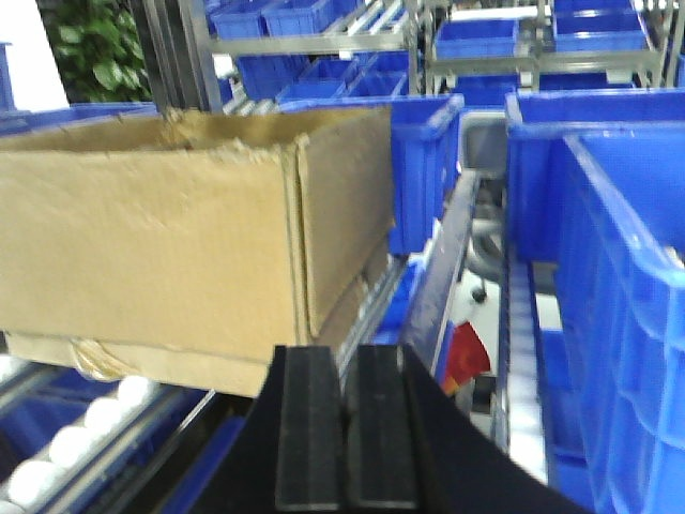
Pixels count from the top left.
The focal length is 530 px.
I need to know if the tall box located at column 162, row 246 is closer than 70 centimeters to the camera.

Yes.

